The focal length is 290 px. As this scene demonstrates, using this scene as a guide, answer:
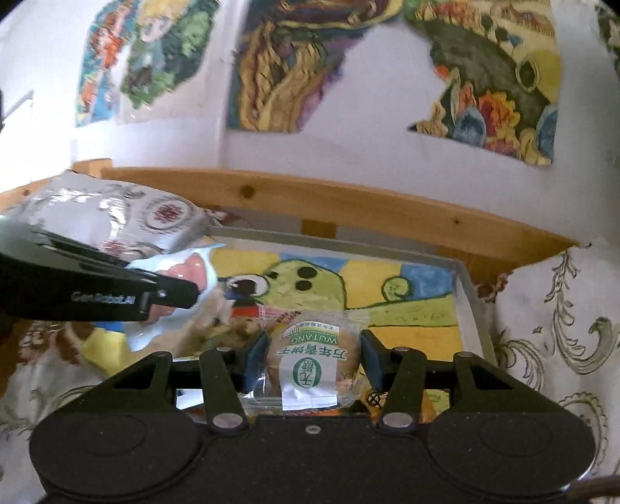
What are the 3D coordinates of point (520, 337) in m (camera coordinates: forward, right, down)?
(0.205, 0.185, 0.062)

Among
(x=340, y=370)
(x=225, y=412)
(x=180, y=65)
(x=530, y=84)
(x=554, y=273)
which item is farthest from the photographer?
(x=180, y=65)

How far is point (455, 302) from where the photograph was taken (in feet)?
0.979

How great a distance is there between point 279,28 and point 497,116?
0.355 metres

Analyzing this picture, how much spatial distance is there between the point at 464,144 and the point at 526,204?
13.3cm

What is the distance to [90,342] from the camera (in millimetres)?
196

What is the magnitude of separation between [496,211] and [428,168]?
0.121 metres

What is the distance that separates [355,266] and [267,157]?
0.742 ft

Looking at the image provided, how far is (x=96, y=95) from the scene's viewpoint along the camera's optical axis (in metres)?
0.467

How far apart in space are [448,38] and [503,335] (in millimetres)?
394

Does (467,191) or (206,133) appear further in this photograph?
(206,133)

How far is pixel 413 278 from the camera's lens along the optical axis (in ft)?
1.078

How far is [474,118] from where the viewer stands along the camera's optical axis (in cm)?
32.3

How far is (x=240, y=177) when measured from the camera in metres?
0.383

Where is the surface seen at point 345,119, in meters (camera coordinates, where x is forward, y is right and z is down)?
(0.377, 0.046, -0.212)

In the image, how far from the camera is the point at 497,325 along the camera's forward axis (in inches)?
9.41

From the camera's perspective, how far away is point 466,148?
34.4cm

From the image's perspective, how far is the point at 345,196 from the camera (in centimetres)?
35.4

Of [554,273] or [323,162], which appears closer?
[554,273]

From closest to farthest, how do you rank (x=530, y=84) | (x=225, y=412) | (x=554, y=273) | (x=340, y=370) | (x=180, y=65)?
(x=225, y=412) < (x=340, y=370) < (x=554, y=273) < (x=530, y=84) < (x=180, y=65)

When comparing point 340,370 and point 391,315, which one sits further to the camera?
point 391,315

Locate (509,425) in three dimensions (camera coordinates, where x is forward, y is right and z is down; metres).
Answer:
(0.045, 0.043, 0.035)

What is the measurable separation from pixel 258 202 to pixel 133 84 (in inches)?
16.92
